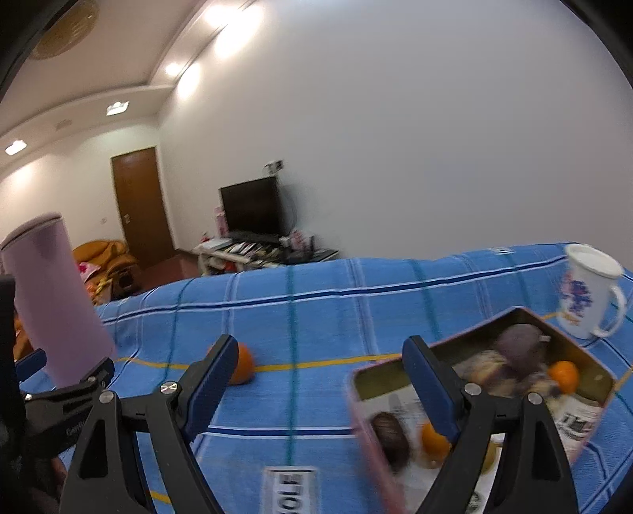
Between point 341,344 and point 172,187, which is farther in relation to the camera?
point 172,187

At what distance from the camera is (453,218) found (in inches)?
41.70

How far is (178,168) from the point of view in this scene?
293.8cm

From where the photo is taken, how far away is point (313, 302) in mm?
276

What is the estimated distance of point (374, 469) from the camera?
11.1cm

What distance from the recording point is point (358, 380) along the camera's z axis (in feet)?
0.536

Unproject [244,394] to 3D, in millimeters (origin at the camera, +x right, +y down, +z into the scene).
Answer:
(-72, 118, 205)

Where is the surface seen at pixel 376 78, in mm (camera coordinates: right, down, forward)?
(309, -1056, 982)

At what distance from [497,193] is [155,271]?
13.845ft

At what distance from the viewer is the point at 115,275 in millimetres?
2269

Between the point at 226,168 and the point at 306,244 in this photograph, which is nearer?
the point at 306,244

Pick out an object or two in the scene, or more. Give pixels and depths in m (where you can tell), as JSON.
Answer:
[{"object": "pink tin box", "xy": [410, 398], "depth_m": 0.176}, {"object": "orange", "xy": [242, 368]}, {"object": "television", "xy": [251, 206], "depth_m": 1.825}]

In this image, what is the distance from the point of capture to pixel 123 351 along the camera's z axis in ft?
0.858

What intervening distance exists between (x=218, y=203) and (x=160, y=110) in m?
2.807

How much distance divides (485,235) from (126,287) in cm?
360.9

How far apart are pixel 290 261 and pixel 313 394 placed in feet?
4.207

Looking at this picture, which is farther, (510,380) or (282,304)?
(282,304)

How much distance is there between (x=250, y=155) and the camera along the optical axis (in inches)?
72.59
